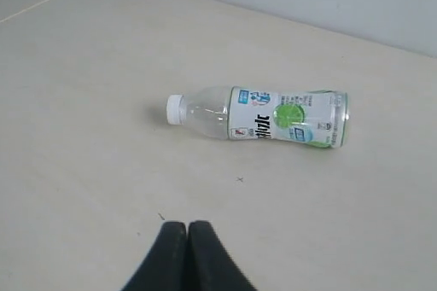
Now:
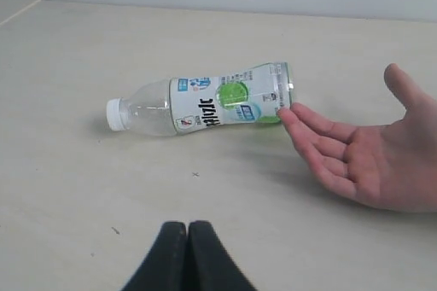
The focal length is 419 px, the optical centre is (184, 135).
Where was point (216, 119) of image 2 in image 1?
[268, 135]
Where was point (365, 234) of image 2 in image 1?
[391, 272]
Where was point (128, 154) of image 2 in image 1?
[180, 149]
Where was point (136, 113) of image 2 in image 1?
[192, 111]
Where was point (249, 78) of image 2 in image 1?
[308, 104]
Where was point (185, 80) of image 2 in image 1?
[246, 92]
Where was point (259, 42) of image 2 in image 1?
[318, 60]
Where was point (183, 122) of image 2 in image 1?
[236, 131]
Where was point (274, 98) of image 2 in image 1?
[328, 128]
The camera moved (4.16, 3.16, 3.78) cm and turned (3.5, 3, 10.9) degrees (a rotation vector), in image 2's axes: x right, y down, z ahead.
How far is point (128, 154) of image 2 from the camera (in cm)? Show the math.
In image 1: (180, 149)
Lens distortion: small
Without the rotation = (180, 149) rotated by (-3.5, -3, -10.9) degrees = (163, 177)
Parallax in x = 163 - 128 = 35 px
Pixels from centre = 163 - 184 = -21 px
Depth = (focal length * move right - pixels from centre * move ahead) / parallax = (419 * 4.16 - (-21) * 3.78) / 35 = (1743.04 - (-79.38)) / 35 = 1822.42 / 35 = 52.1 cm
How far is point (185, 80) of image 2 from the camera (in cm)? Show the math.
In image 1: (246, 92)
Lens distortion: small
Without the rotation = (246, 92) rotated by (-3.5, -3, -10.9) degrees = (217, 109)
Parallax in x = 217 - 185 = 32 px
Pixels from centre = 217 - 184 = 33 px
Depth = (focal length * move right - pixels from centre * move ahead) / parallax = (419 * 4.16 - 33 * 3.78) / 32 = (1743.04 - 124.74) / 32 = 1618.3 / 32 = 50.6 cm
